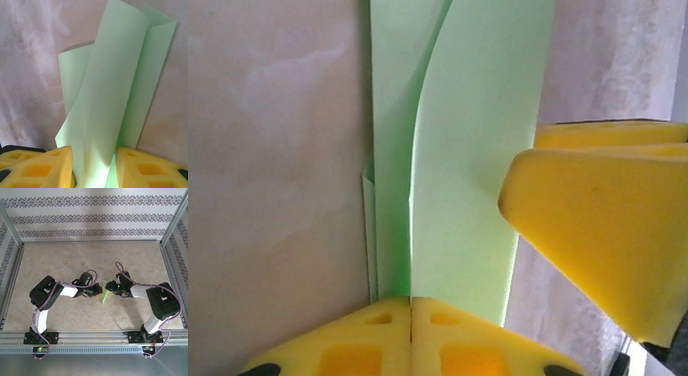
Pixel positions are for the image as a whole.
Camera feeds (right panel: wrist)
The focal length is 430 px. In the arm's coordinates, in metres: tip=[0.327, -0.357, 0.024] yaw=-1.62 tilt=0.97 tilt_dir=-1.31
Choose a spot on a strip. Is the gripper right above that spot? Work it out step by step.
Strip: at (470, 118)
Going straight down, the gripper lands at: (385, 309)
Error right in the image ~ 0.017 m
Error up in the image ~ 0.043 m
Image right, in the arm's axes = (cos(yaw), sin(yaw)) = (cos(-1.62), sin(-1.62)) = (-0.049, -0.999)
Image up, in the arm's axes = (-sin(yaw), cos(yaw)) = (0.999, -0.049)
Move = error right * image right + error up * image up = 0.017 * (-0.049, -0.999) + 0.043 * (0.999, -0.049) = (0.042, -0.019) m
Goal = tip + move = (0.327, -0.357) + (0.042, -0.019) = (0.369, -0.376) m
Distance to move = sqrt(0.042**2 + (-0.019)**2) = 0.046 m
Lined up (within 0.02 m)? 0.046 >= 0.02, so no
